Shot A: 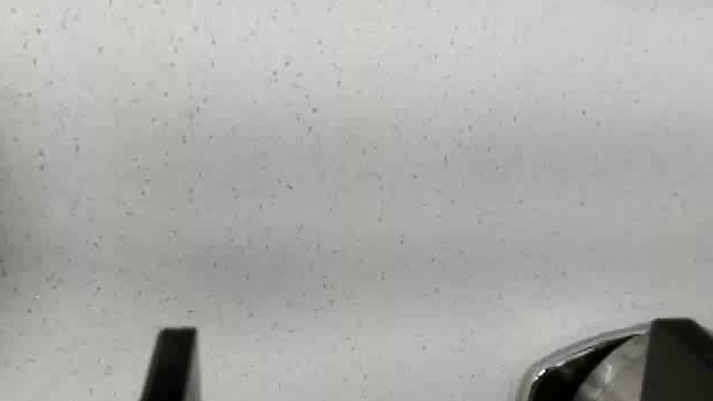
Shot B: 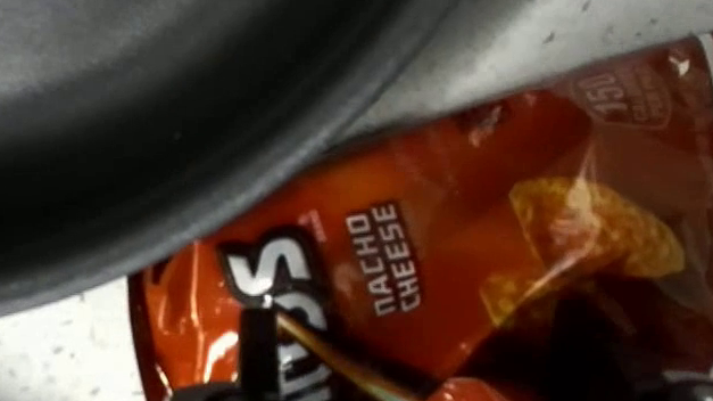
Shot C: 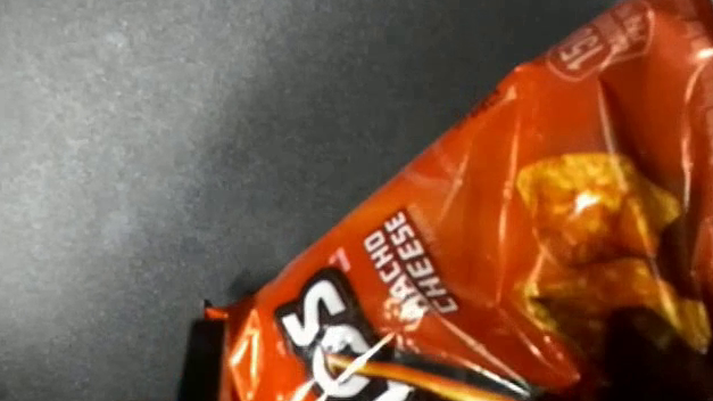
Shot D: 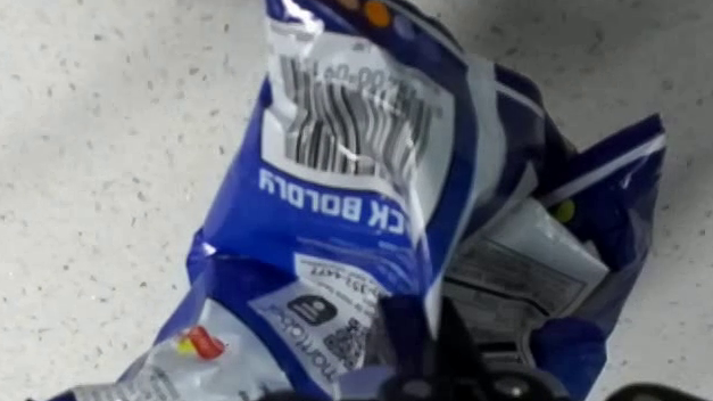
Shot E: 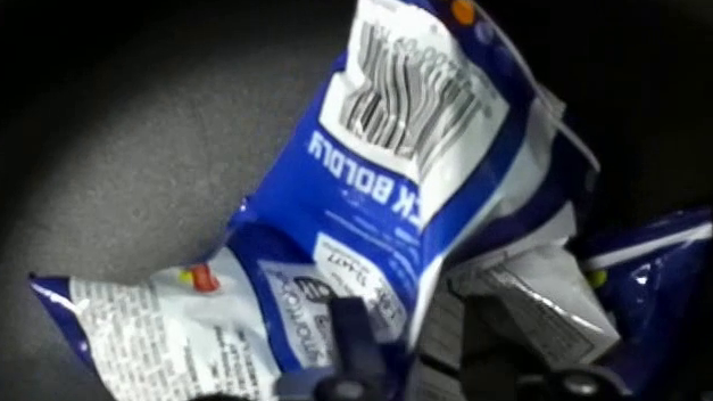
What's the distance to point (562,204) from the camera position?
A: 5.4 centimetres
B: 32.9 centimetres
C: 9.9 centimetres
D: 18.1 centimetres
D: 18.1 centimetres
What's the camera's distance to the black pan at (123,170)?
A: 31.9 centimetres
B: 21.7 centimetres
B: 21.7 centimetres
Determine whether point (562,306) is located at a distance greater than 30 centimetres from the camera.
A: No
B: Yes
A: No
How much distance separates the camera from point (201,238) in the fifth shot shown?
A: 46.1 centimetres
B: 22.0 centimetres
B: 22.0 centimetres
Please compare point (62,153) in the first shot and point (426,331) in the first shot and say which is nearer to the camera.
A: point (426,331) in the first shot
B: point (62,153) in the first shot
B: point (62,153) in the first shot
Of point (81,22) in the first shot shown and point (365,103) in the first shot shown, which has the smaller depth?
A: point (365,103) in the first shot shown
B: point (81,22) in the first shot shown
B: point (81,22) in the first shot shown
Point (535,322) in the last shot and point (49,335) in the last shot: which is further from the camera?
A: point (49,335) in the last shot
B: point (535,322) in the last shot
A: point (49,335) in the last shot
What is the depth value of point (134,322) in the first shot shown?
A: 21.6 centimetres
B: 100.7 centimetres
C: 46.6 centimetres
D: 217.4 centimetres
C: 46.6 centimetres
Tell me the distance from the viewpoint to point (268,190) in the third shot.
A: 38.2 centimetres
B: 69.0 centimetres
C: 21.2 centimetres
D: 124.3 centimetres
C: 21.2 centimetres
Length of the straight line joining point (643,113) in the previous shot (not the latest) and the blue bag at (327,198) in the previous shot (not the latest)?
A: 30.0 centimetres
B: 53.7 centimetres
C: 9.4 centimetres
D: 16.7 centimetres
D: 16.7 centimetres
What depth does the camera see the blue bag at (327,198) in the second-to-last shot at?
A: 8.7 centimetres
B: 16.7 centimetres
B: 16.7 centimetres
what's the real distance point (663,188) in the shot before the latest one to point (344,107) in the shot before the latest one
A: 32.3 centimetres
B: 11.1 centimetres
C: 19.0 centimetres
C: 19.0 centimetres
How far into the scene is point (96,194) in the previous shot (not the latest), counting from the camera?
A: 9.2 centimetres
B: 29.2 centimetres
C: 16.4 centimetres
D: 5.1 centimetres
B: 29.2 centimetres
